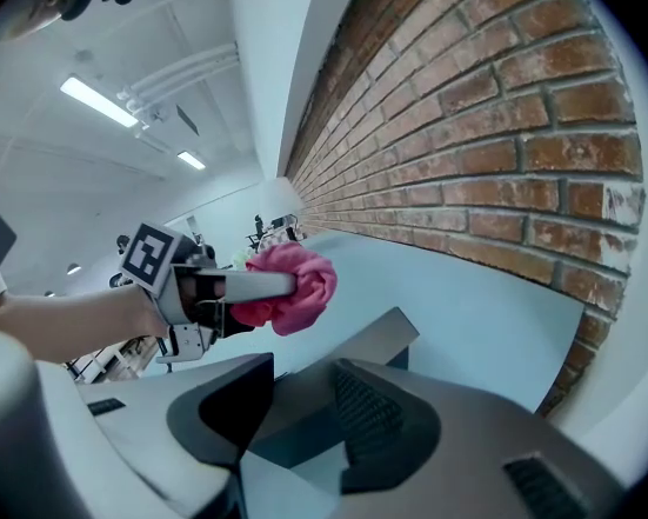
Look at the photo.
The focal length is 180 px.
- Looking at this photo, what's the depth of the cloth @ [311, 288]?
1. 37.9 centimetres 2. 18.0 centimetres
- 2
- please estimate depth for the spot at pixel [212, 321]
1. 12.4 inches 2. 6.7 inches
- 2
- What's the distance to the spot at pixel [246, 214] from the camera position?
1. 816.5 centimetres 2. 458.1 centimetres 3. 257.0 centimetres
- 2
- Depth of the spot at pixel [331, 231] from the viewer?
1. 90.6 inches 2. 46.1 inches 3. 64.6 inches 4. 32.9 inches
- 2
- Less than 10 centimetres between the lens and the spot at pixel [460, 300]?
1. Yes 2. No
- 2
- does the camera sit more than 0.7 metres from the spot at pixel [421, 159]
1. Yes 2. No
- 2
